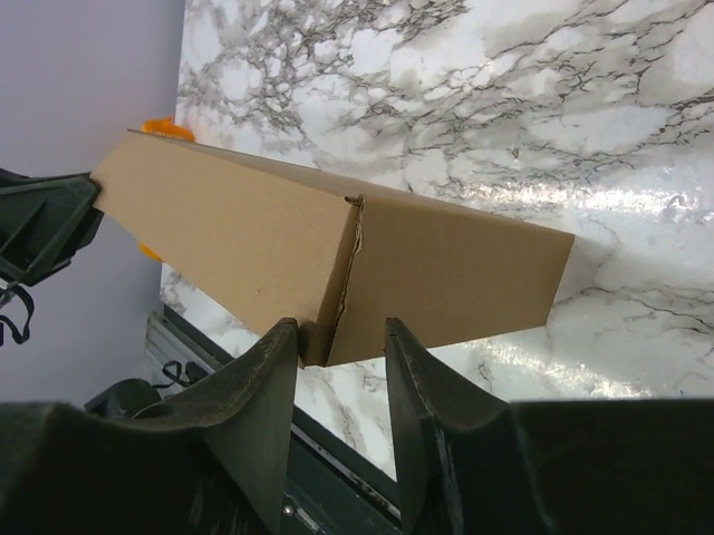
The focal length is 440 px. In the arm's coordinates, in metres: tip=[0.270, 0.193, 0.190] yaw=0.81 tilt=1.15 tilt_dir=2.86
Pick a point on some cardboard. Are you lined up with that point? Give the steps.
Cardboard: at (338, 253)
Going straight down, the gripper lands at: (349, 327)
Offset right in the picture ≈ 0.006 m (as if seen from straight overhead; perspective puts the point's pixel left of the landing spot)
Offset up in the picture ≈ 0.025 m
Picture right, in the arm's axes = (cos(yaw), sin(yaw)) = (cos(0.81), sin(0.81)) = (0.689, 0.724)
Picture up, in the arm's axes = (-sin(yaw), cos(yaw)) = (-0.724, 0.689)
Move = offset right * picture right + offset up * picture up = 0.006 * (0.689, 0.724) + 0.025 * (-0.724, 0.689) = (-0.014, 0.022) m
Target = tip + move = (0.270, 0.193) + (-0.014, 0.022) = (0.256, 0.215) m
Length of the move = sqrt((-0.014)^2 + 0.022^2) = 0.026 m
Lined up (within 0.02 m)? 0.026 >= 0.02, so no
